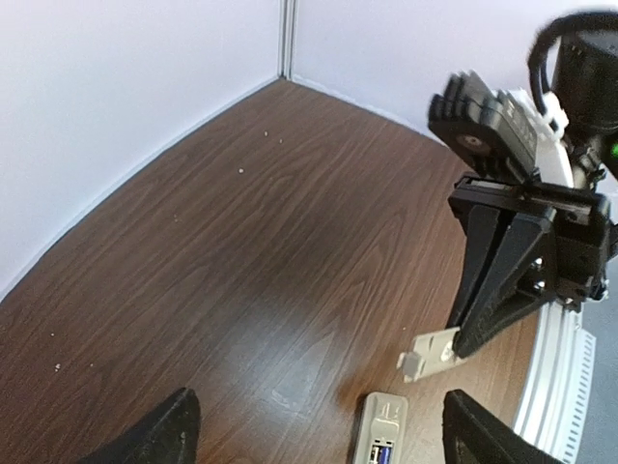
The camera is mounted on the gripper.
For this image, determine the depth of pixel (207,89). 0.600 metres.
Work out how far the remote control at (379,436) is from the camera's viewpoint. 0.295 metres.
So is pixel (280,218) further from the camera than 0.7 metres, would you say? No.
How far is pixel (68,279) from where the picture was taken? 0.379 metres.
How far into the scene is pixel (374,430), counting from the camera? 0.298 metres.
Is the gap between the camera and pixel (54,223) smaller than 0.2 metres? No.
I'm wondering how far the remote control at (379,436) is from pixel (374,430). 0.009 metres.
